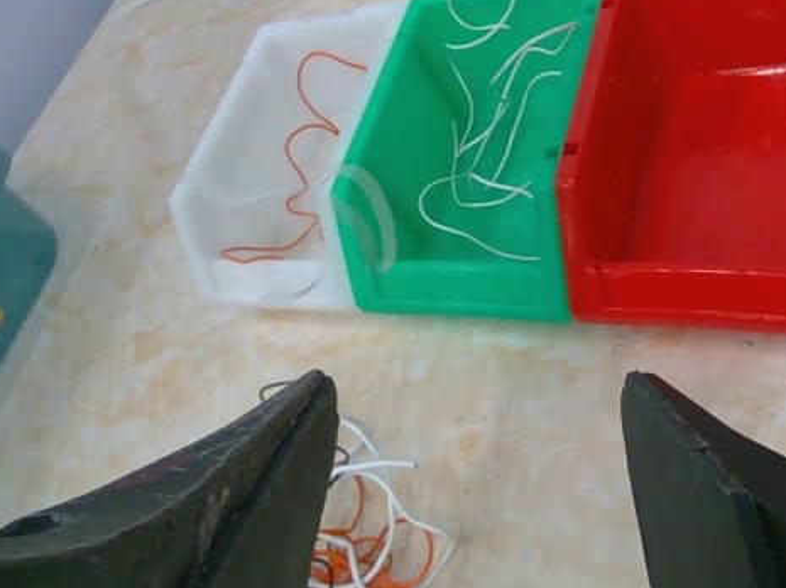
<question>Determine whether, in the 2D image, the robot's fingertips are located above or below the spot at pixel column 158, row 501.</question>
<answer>above</answer>
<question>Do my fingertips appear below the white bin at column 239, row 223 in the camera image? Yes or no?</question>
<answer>yes</answer>
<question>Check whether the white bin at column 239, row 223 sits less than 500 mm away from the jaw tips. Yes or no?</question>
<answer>yes</answer>
